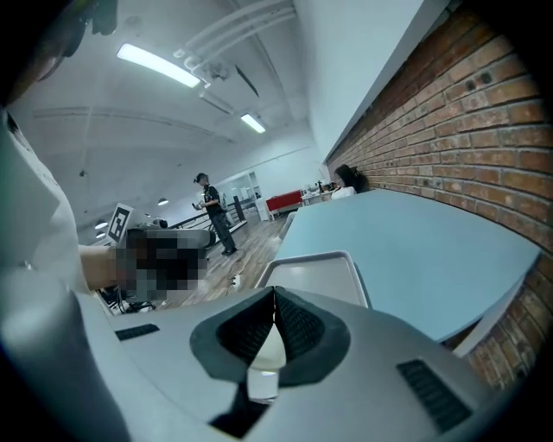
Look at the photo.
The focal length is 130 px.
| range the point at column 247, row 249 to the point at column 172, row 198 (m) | 4.00 |
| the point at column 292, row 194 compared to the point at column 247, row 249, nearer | point at column 247, row 249 |
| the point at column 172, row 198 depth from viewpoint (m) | 4.23 |
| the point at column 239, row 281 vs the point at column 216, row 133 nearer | point at column 239, row 281 |
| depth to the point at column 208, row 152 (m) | 4.76 |
